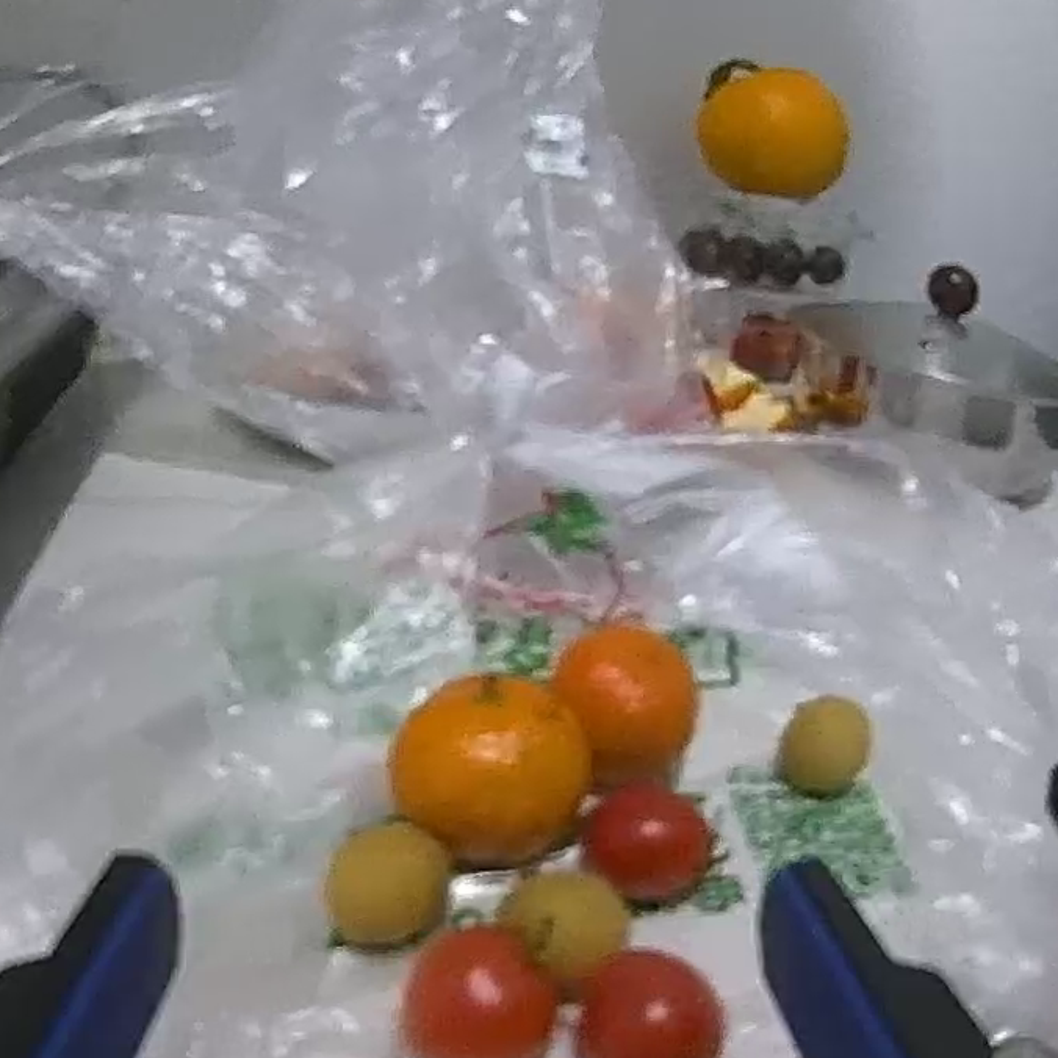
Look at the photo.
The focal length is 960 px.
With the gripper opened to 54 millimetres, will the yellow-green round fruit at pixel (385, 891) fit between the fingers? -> Yes
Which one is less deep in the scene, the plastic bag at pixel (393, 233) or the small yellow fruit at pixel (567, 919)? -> The small yellow fruit
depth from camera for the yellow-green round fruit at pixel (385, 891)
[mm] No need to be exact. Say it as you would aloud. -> One hundred eighty-two millimetres
